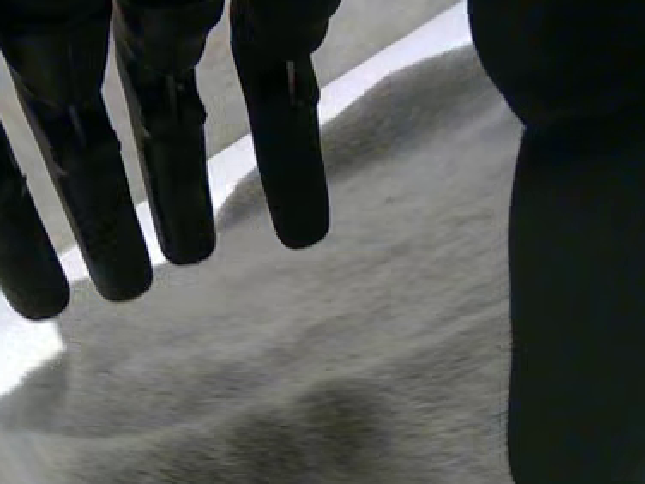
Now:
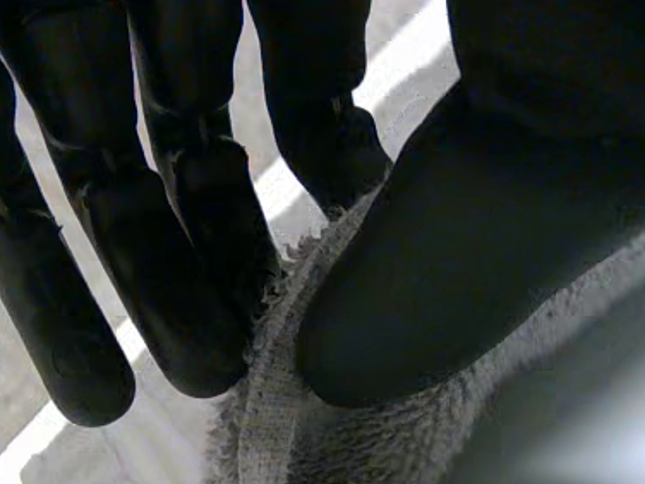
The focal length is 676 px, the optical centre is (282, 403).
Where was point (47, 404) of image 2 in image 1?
out of view
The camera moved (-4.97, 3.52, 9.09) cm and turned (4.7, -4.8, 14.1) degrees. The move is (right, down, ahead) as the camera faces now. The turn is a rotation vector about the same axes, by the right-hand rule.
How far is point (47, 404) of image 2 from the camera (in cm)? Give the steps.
Same point in image 1: out of view, so can't triangulate
Estimated depth: about 63.2 cm
